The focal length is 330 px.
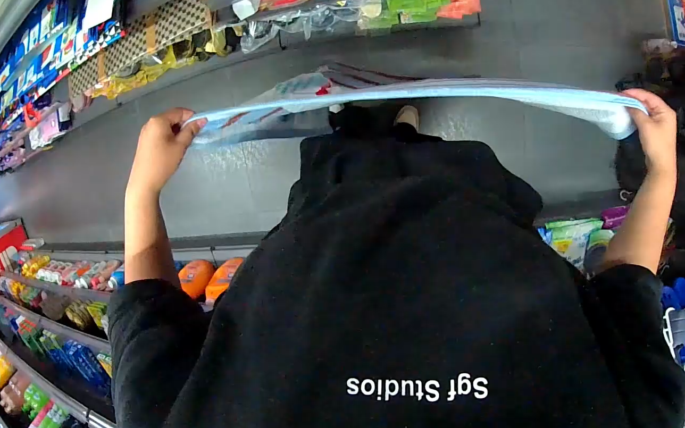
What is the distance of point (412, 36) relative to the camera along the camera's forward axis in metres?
1.040

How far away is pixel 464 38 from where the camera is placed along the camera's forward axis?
104.2cm

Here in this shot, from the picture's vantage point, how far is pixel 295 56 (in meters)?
1.132

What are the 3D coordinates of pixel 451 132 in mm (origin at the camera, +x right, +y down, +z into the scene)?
(428, -321, 1211)

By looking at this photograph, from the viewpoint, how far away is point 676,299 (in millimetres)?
553

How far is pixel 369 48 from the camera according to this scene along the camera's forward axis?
3.589 feet

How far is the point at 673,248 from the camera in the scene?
0.939 m

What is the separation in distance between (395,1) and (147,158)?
84.5cm

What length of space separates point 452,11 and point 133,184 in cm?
101.4

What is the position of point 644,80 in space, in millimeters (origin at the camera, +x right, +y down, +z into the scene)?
(1449, -642, 968)

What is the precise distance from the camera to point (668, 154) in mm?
259

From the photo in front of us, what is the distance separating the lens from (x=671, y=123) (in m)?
0.251

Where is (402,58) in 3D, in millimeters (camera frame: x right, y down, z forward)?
(221, -602, 1154)

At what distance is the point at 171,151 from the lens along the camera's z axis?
35.8 centimetres
